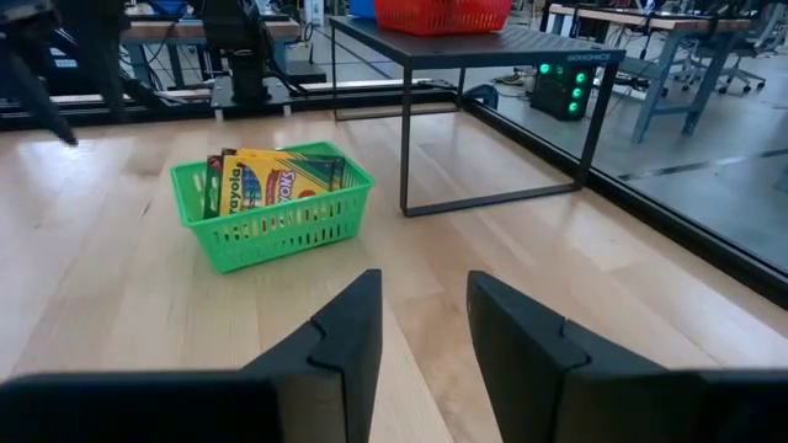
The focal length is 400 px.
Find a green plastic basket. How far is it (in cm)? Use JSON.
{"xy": [248, 238], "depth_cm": 31.3}
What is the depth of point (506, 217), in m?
0.41
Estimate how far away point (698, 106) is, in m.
3.19
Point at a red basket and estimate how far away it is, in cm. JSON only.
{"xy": [422, 17], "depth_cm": 41.5}
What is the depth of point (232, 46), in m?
0.58
